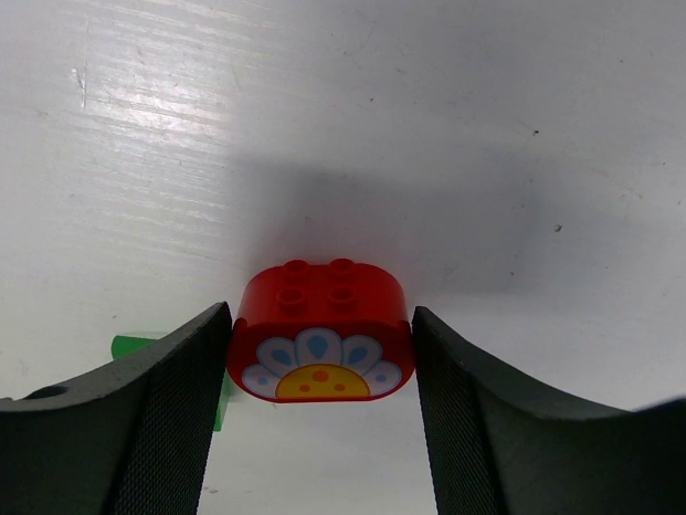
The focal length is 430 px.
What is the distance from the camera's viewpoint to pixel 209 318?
126mm

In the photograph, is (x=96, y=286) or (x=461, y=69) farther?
(x=96, y=286)

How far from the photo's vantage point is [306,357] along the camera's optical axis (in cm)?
13.6

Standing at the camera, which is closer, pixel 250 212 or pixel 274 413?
pixel 250 212

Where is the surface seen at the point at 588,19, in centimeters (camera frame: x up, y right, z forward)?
(6.3, 6.5, 11.4)

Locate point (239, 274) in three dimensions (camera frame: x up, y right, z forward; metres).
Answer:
(-0.006, -0.038, 0.159)

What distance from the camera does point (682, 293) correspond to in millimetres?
163

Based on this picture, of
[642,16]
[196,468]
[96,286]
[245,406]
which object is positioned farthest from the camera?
[245,406]

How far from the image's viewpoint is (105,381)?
3.18 inches

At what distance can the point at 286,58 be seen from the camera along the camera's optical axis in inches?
4.70

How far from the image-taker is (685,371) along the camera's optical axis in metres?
0.186

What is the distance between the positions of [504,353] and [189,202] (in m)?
0.137

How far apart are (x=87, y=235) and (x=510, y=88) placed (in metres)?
0.146

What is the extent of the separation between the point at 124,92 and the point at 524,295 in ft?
0.496

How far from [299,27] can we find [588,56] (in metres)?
0.080

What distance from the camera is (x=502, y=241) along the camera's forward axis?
15.1 cm

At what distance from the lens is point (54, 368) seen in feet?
0.609
